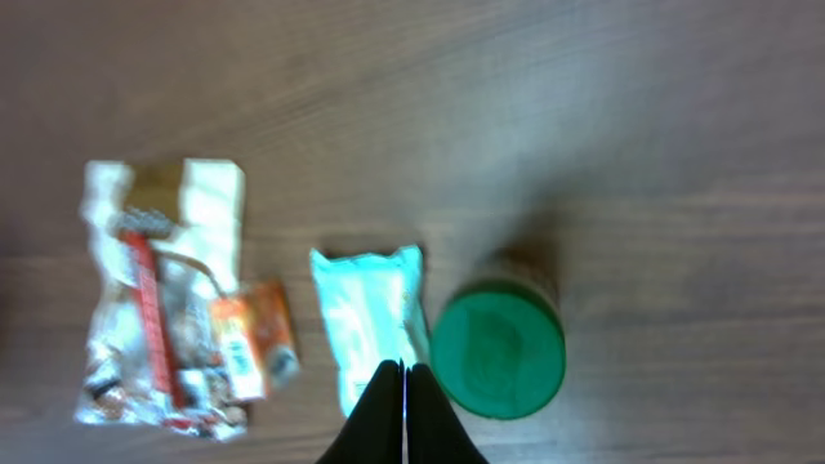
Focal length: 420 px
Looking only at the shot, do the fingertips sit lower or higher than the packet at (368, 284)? In the shot, the fingertips appear lower than the packet at (368, 284).
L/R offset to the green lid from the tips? Probably 0.041m to the right.
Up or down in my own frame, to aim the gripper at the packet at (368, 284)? Shift down.
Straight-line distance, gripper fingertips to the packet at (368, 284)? approx 0.182m
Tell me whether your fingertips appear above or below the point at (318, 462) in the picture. The fingertips appear above the point at (318, 462) in the picture.
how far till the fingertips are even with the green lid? 0.083m from the fingertips.
